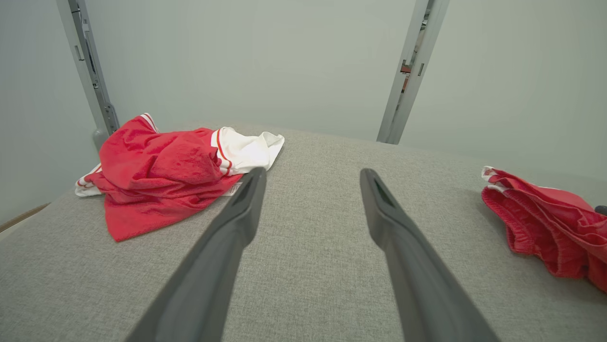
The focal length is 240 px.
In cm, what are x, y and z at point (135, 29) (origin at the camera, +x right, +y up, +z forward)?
(-51.4, 43.2, 67.8)

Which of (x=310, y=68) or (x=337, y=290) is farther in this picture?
(x=310, y=68)

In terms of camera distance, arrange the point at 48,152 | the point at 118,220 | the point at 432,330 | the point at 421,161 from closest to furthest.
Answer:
the point at 432,330 < the point at 118,220 < the point at 421,161 < the point at 48,152

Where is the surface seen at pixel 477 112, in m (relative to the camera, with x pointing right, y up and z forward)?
(0.538, 0.180, 0.703)

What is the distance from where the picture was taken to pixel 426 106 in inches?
28.13

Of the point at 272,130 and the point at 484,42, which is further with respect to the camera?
the point at 484,42

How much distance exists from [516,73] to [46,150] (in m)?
1.23

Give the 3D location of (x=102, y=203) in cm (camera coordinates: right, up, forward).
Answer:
(-23.5, -3.8, 26.7)

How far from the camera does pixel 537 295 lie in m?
0.22

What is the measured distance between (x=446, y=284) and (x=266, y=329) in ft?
0.55

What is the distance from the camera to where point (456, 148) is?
77.3 cm

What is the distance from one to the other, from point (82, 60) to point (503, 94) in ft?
3.78

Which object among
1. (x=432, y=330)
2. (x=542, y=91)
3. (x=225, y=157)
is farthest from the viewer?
(x=542, y=91)

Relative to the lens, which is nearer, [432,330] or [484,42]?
[432,330]

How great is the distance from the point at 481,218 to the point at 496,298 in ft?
0.37

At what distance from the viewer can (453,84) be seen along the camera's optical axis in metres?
0.67

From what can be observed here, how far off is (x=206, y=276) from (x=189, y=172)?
0.649 feet

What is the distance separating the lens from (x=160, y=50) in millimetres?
705

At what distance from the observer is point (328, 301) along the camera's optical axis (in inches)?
7.87

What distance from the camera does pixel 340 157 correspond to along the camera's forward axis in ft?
1.28

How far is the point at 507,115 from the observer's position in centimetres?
69.6

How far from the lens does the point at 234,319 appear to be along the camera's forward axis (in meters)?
0.18
